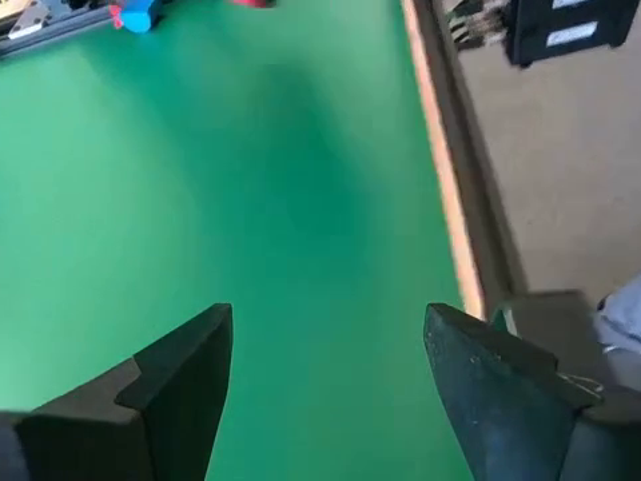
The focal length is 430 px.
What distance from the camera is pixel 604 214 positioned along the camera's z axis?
1.043 meters

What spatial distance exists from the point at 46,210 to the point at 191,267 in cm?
15.6

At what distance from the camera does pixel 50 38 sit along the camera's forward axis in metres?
0.483

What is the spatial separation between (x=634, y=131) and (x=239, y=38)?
1.156m

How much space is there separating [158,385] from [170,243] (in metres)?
0.217

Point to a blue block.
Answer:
[136,18]

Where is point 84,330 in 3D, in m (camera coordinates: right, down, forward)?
(-0.141, 0.054, 0.248)

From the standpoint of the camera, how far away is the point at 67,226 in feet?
0.990

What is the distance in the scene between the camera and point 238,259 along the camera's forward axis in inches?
9.72

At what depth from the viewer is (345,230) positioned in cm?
23.9

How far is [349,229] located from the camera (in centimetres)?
23.9

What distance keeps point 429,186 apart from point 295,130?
102 millimetres

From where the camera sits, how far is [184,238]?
0.266 metres

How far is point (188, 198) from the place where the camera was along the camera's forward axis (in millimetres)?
284

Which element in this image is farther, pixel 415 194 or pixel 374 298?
pixel 415 194

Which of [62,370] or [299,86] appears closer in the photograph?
[62,370]

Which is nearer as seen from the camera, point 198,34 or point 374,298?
point 374,298

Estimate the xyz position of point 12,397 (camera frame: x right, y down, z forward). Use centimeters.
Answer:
(-17.8, 9.1, 23.5)
